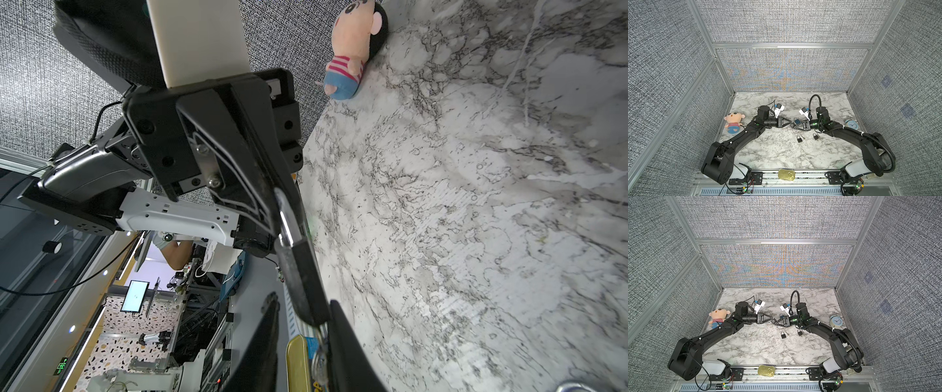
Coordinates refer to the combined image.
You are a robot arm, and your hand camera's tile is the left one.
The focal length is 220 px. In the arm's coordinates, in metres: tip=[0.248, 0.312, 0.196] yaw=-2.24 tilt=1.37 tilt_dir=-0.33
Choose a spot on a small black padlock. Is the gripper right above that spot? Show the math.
Small black padlock: at (298, 271)
Where the gripper would land: (504, 344)
Offset right in the image ~ 0.022 m (measured in the arm's xy plane; from this camera angle, the point appears left of the landing spot)
Offset up in the image ~ 0.006 m
Image right, in the arm's axes = (cos(yaw), sin(yaw)) = (cos(-2.24), sin(-2.24)) = (-0.620, -0.784)
Image up, in the arm's axes = (-sin(yaw), cos(yaw)) = (0.784, -0.620)
Move = offset right * image right + offset up * image up = 0.022 * (-0.620, -0.784) + 0.006 * (0.784, -0.620) = (-0.009, -0.021) m
Target = tip + move = (0.248, 0.312) + (-0.009, -0.021) = (0.239, 0.291) m
Distance to move = sqrt((-0.009)**2 + (-0.021)**2) = 0.023 m
Lined up (within 0.02 m)? 0.023 >= 0.02, so no
